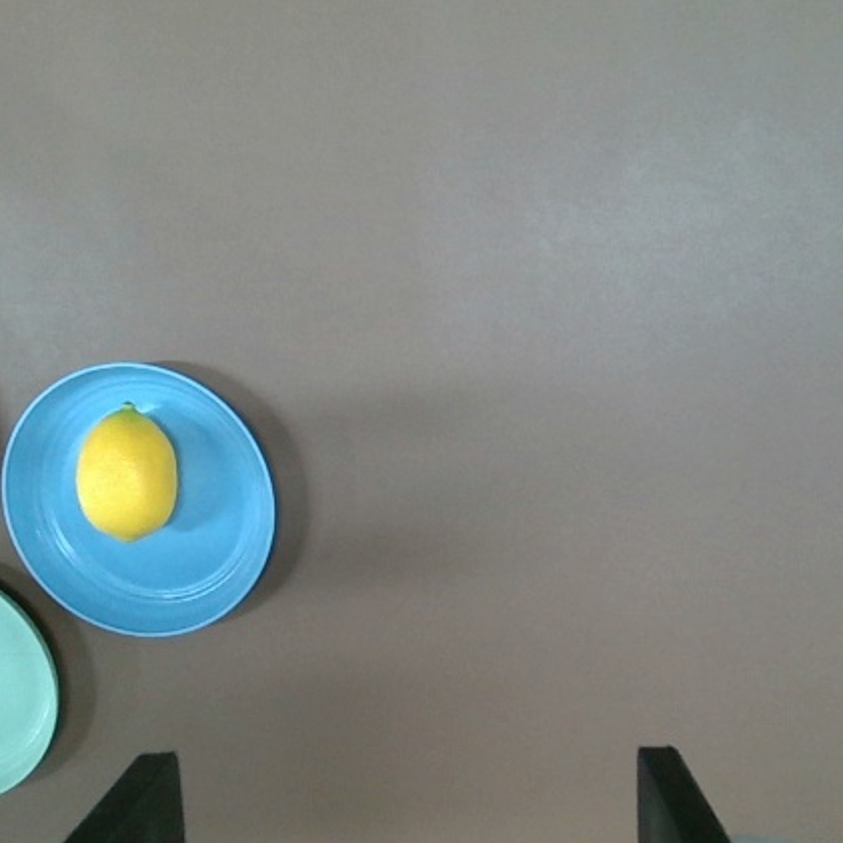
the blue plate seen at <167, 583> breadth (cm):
20
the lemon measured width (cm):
7
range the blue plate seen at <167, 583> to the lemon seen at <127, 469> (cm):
11
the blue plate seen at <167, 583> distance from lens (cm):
57
